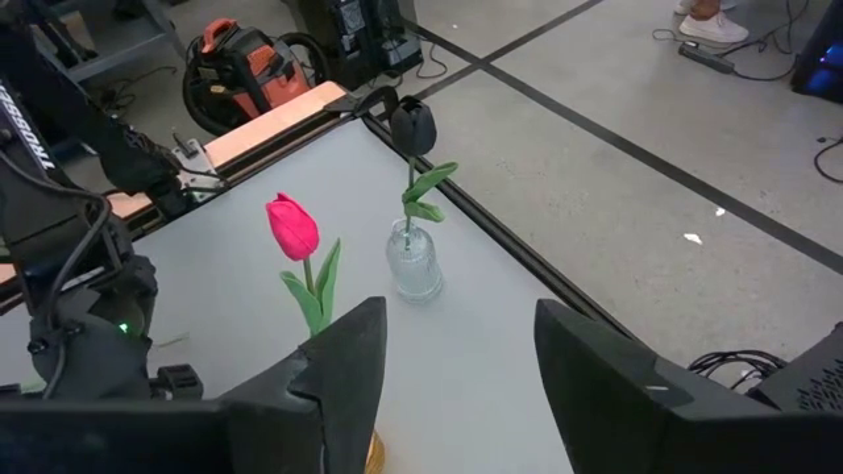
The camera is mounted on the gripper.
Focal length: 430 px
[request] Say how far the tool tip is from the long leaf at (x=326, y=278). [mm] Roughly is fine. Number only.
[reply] 220
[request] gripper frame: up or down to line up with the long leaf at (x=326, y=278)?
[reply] down
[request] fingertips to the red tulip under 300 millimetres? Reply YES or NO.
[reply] YES
